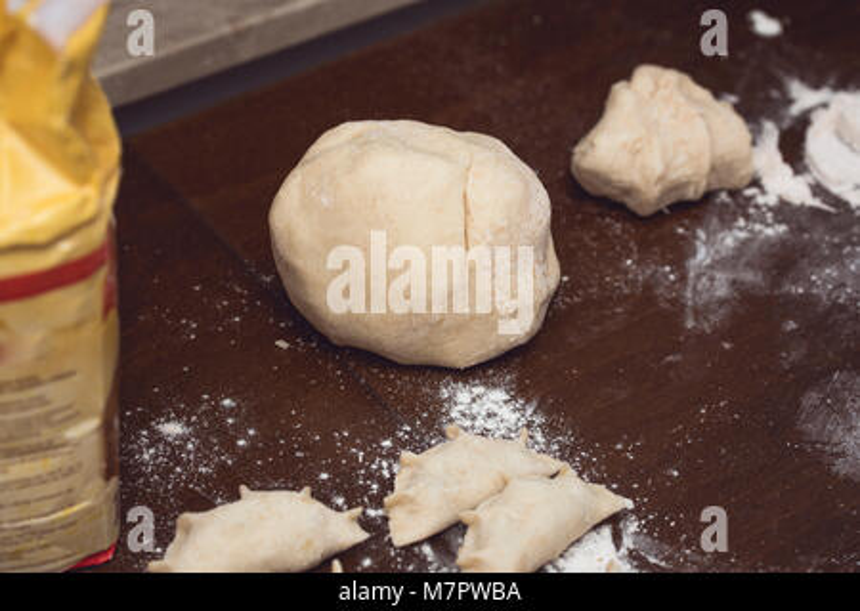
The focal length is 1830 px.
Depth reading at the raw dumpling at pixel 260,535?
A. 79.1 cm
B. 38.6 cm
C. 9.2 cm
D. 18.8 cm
A
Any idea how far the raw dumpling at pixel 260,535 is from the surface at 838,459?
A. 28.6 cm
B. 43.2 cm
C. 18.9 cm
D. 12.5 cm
A
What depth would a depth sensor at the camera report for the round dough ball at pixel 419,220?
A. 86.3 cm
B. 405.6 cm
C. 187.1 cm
A
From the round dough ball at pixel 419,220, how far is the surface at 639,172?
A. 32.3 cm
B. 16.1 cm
B
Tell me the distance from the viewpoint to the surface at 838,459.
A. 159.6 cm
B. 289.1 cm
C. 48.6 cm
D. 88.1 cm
D
